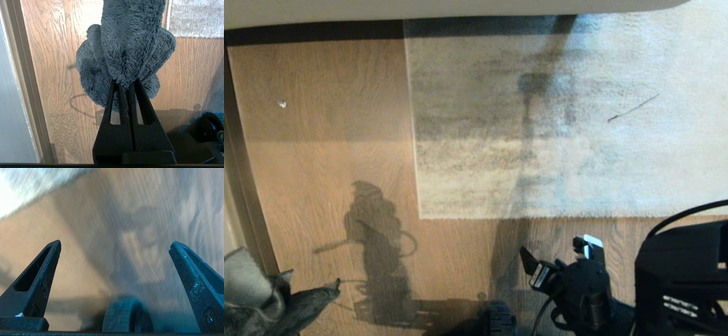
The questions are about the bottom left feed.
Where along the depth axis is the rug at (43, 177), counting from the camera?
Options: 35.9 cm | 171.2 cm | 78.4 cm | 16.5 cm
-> 16.5 cm
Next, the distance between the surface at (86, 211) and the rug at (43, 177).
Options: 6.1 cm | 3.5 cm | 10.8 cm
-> 6.1 cm
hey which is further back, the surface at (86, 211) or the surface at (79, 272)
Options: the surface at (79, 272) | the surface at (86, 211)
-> the surface at (79, 272)
